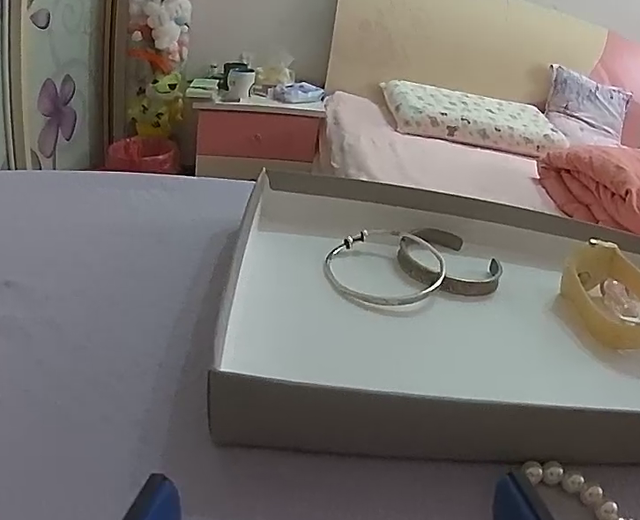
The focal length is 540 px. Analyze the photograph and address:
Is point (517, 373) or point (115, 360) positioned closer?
point (115, 360)

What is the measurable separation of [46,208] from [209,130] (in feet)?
5.308

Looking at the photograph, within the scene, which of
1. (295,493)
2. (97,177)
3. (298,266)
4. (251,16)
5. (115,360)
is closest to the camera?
(295,493)

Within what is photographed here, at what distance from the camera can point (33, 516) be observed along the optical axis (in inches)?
5.89

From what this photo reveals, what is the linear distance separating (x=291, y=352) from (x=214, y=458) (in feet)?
0.234

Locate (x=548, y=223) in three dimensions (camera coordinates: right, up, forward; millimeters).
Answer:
(166, 31, 372)

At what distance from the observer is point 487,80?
2.145 meters

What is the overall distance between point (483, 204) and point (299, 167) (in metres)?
1.656

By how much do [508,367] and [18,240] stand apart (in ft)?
0.987

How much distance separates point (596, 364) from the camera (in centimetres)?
26.9

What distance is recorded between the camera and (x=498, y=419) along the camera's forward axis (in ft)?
0.599

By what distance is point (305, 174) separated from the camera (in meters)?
0.359

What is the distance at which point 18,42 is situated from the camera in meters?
1.201

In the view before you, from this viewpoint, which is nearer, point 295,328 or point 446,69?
point 295,328

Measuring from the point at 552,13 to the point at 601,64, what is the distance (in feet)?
1.101

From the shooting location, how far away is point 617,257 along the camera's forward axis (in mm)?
320

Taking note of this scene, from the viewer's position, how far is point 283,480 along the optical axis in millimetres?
180

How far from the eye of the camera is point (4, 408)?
18.9 centimetres

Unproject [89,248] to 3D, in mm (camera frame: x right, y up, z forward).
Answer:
(-140, 11, 310)

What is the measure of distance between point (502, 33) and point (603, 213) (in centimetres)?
115.4

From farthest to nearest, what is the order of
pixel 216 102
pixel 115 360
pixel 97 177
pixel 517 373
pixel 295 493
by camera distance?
pixel 216 102 > pixel 97 177 > pixel 517 373 > pixel 115 360 > pixel 295 493

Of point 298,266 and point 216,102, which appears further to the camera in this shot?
point 216,102

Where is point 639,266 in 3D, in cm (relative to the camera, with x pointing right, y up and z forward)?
(24.9, 0.3, 37.4)
